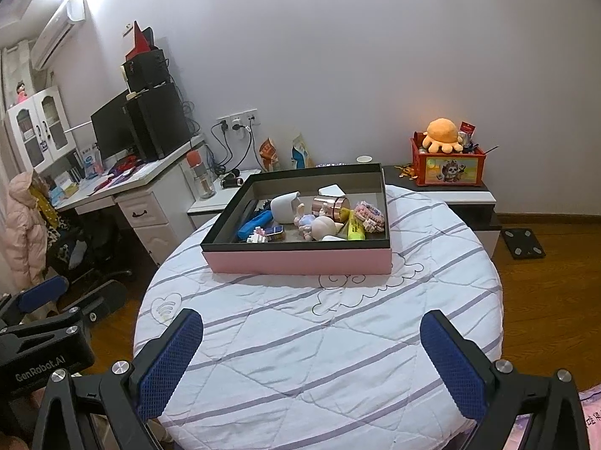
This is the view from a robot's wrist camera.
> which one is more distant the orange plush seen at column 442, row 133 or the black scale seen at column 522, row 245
The black scale.
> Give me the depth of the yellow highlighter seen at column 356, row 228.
40.3 centimetres.
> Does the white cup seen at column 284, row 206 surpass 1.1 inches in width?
Yes.
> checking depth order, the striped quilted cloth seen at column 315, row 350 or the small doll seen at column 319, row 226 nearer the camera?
The striped quilted cloth.
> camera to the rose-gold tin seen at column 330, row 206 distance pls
41.5 centimetres.
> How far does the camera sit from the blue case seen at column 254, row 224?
44.1 centimetres.
